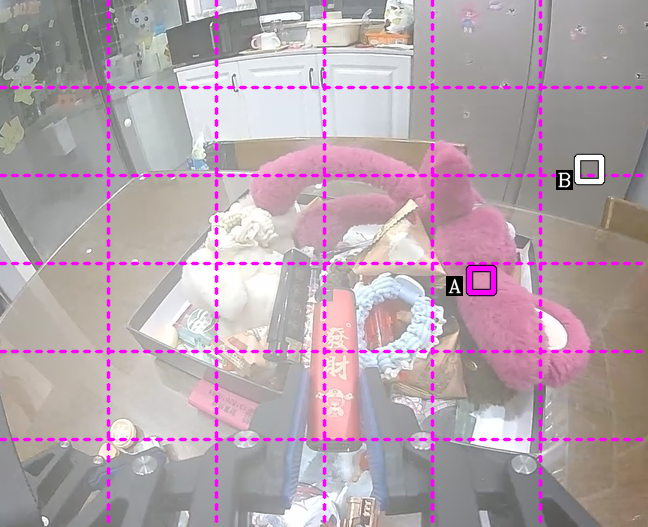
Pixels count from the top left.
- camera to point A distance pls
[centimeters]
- Depth: 17.8 cm.
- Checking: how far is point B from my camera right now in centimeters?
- I'd estimate 90.0 cm.
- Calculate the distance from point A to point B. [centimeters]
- Best guess: 119.0 cm.
